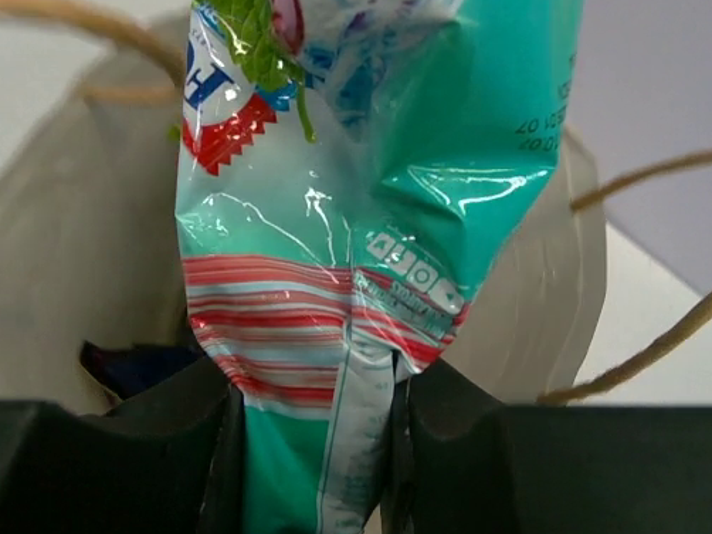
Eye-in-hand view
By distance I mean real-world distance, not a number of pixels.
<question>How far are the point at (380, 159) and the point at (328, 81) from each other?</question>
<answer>1.4 cm</answer>
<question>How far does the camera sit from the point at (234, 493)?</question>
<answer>8.2 cm</answer>
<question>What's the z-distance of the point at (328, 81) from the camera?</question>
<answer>8.1 cm</answer>
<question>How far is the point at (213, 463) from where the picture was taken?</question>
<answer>7.1 cm</answer>
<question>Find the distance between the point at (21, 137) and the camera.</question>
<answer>41.5 cm</answer>
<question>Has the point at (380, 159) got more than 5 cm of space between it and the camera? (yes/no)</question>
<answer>yes</answer>
